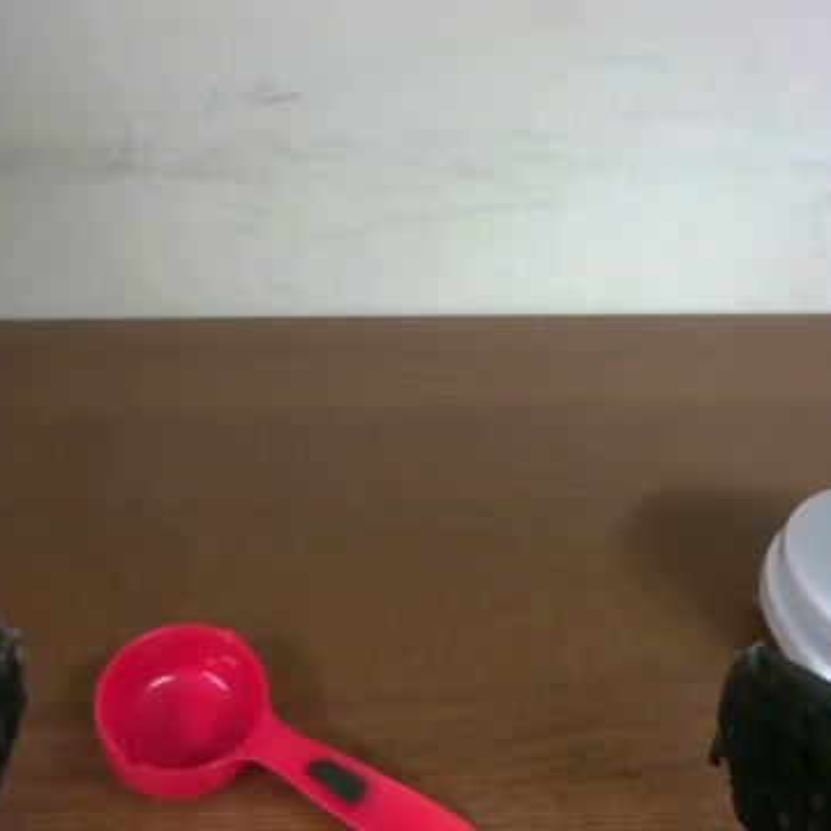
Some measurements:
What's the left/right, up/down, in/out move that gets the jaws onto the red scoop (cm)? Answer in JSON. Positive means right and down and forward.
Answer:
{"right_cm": -7.4, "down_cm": 15.2, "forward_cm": 13.0}
